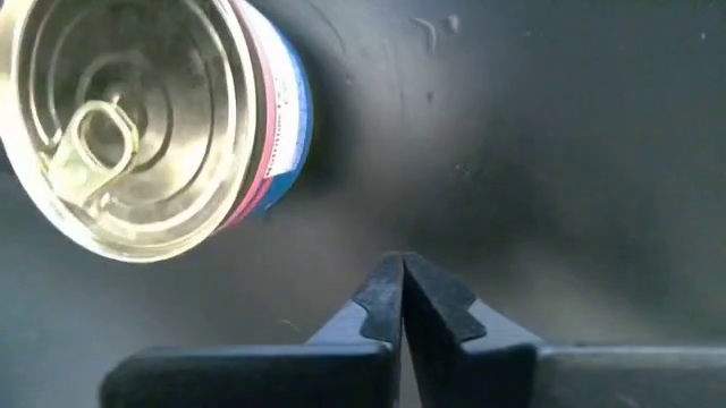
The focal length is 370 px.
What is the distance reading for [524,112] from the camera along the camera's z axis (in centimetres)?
11.4

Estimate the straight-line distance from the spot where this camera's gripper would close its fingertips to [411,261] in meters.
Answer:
0.014

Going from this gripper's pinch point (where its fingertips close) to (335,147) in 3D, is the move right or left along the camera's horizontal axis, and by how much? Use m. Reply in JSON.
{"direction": "left", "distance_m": 0.023}

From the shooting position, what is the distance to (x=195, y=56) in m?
0.093

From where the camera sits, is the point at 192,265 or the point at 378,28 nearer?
the point at 378,28

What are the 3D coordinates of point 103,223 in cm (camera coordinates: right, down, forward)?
(-7.8, 0.6, 10.7)

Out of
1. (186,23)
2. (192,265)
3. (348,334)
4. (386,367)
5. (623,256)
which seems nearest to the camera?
(386,367)

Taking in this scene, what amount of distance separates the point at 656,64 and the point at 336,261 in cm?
11.8

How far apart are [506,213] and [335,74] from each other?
7.6 centimetres

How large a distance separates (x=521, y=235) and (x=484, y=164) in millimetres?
26

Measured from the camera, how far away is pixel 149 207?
4.16 inches

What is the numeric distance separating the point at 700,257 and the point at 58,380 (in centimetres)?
29.4

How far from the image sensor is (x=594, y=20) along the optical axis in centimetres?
10.5

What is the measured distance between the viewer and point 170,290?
0.166 metres

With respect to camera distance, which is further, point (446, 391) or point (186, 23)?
point (186, 23)

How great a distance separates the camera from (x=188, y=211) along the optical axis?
0.337 feet

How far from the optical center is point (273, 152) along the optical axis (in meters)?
0.108

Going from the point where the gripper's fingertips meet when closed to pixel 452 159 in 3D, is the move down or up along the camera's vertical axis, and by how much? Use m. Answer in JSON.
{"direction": "up", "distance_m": 0.033}

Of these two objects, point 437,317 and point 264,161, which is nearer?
point 437,317

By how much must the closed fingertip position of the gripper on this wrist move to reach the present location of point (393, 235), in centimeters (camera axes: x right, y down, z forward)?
(-0.2, -0.7, 2.3)

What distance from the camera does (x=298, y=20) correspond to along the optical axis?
0.424 feet

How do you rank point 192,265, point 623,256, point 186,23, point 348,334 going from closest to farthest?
point 348,334, point 186,23, point 623,256, point 192,265

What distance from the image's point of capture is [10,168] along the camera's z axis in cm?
17.3

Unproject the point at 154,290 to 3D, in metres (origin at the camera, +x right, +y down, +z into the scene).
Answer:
(-0.099, 0.040, 0.169)

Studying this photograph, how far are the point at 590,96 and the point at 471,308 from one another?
8.0 cm

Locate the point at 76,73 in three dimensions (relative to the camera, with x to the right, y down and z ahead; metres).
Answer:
(-0.082, -0.037, 0.102)

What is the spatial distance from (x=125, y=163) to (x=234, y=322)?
0.085 metres
